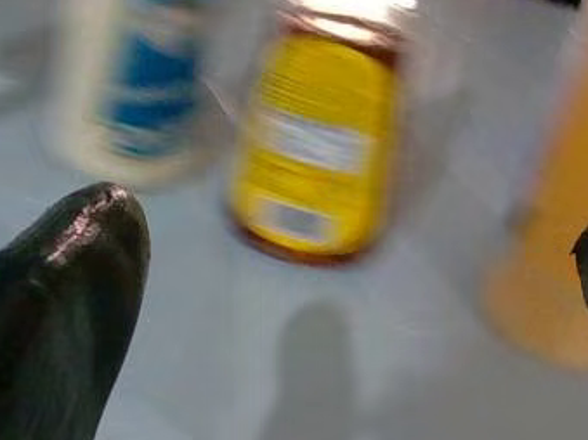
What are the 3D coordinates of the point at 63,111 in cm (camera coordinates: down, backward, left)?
(-4.6, -29.5, 9.7)

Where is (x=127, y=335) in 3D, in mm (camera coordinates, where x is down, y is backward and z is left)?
(15, -95, 22)

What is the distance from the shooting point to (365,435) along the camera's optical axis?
0.714 ft

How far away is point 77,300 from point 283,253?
20.3cm

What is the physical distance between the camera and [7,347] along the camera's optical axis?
6.4 centimetres

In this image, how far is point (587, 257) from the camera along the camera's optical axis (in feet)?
0.334

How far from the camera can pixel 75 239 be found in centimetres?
8.3

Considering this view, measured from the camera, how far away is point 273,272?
27.1cm

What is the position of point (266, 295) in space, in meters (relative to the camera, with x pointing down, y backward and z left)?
(0.027, -0.261, 0.010)

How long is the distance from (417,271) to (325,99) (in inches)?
3.41

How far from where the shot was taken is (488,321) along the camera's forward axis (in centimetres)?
27.4

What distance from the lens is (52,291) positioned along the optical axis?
0.072 m

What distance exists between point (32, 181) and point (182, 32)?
0.288 ft

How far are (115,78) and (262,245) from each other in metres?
0.087

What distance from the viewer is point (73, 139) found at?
0.296 m

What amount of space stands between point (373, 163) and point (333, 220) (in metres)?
0.027

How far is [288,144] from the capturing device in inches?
10.12

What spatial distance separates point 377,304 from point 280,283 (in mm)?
38
